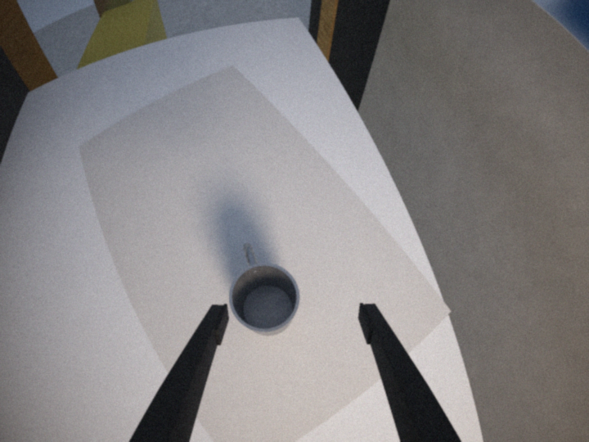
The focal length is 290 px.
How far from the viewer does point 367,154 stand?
0.461 metres

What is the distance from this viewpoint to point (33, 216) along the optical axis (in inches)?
15.09

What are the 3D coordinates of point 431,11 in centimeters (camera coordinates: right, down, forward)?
(32.6, -49.9, 52.2)

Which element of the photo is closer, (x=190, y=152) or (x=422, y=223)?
(x=190, y=152)

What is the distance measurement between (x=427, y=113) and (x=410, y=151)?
0.151 meters

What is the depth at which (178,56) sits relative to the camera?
56.1 centimetres

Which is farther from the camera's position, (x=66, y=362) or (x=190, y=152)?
(x=190, y=152)

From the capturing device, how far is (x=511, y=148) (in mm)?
451

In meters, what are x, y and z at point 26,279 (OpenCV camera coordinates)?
(-0.443, 0.097, 0.337)

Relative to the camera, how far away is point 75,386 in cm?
28.4

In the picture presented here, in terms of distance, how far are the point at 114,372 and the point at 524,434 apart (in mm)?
897

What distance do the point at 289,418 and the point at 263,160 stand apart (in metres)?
0.362

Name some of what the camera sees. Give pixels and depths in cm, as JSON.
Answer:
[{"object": "mug", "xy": [263, 296], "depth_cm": 35.4}]

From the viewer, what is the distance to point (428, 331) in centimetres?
34.5

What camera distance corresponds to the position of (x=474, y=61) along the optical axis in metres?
0.470

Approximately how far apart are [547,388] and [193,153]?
85.3 cm

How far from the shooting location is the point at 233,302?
0.877 ft

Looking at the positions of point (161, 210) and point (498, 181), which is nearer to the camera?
point (161, 210)
